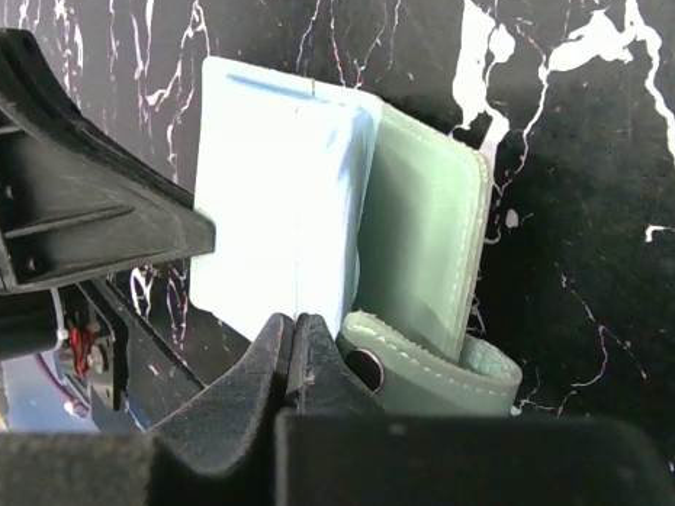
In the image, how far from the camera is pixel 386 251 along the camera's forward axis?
0.16 meters

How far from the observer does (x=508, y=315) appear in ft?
0.55

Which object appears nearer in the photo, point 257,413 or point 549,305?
point 257,413

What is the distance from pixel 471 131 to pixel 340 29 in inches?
2.40

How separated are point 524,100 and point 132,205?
0.16m

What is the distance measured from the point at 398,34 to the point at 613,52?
0.07 m

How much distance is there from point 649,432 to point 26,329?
405 mm

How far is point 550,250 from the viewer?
15.4 centimetres

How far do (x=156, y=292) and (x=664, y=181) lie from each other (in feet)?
0.90

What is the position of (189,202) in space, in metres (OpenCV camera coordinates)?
(-0.060, -0.021, 0.255)

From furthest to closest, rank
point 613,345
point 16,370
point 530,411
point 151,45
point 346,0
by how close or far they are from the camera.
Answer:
point 16,370 → point 151,45 → point 346,0 → point 530,411 → point 613,345

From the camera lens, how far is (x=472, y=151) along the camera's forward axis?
6.03 inches

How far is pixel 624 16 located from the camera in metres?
0.13

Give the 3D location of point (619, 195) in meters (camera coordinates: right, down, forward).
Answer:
(0.062, -0.013, 0.139)

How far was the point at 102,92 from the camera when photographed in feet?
1.18

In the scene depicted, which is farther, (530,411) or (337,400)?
(530,411)

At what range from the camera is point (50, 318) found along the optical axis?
0.44 m

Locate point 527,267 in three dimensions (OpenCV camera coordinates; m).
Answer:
(0.048, 0.004, 0.160)

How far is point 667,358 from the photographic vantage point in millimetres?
136

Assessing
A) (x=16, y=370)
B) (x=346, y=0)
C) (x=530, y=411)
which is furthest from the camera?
(x=16, y=370)

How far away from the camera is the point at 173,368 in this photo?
0.35 meters

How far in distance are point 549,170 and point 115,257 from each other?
0.17 metres

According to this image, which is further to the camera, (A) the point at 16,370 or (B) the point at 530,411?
(A) the point at 16,370
